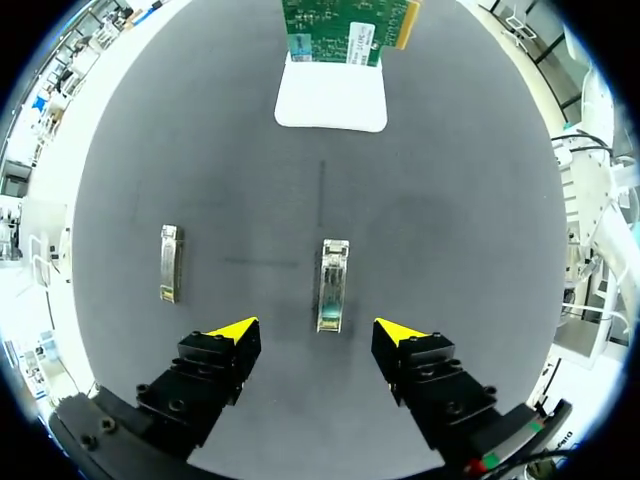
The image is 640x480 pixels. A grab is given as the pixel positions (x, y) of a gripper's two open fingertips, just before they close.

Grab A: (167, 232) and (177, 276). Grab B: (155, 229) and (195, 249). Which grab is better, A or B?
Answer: B

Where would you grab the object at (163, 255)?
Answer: [[155, 260], [189, 269]]

